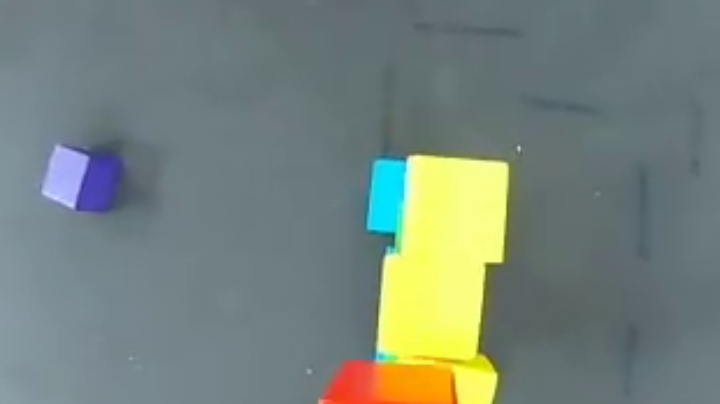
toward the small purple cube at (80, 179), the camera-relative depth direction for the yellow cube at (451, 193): farther
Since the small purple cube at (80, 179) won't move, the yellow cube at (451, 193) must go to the left in the image to meet it.
